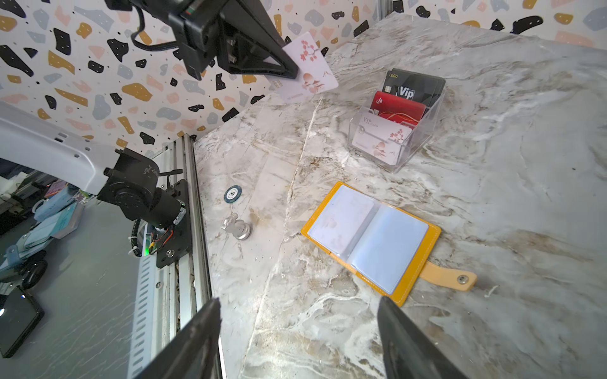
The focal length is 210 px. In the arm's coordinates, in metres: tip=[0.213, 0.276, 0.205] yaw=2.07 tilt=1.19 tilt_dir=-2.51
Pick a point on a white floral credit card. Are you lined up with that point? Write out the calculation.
White floral credit card: pixel (308, 69)
Going straight down, the gripper lands at: (353, 350)
Offset right in the image: about 0.016 m (as if seen from straight overhead; perspective puts the point's pixel left of the landing spot)
Offset up in the image: about 0.204 m
Image right, in the arm's axes = (cos(yaw), sin(yaw)) = (cos(2.07), sin(2.07)) = (-0.479, 0.878)
Image up, in the arm's axes = (-sin(yaw), cos(yaw)) = (-0.878, -0.479)
Move = offset right * image right + offset up * image up = 0.016 * (-0.479, 0.878) + 0.204 * (-0.878, -0.479) = (-0.187, -0.084) m
Target = tip + move = (0.213, 0.276) + (-0.187, -0.084) = (0.026, 0.192) m
Distance to move = sqrt((-0.187)^2 + (-0.084)^2) = 0.205 m
Lined up (within 0.02 m)? 0.205 >= 0.02, so no
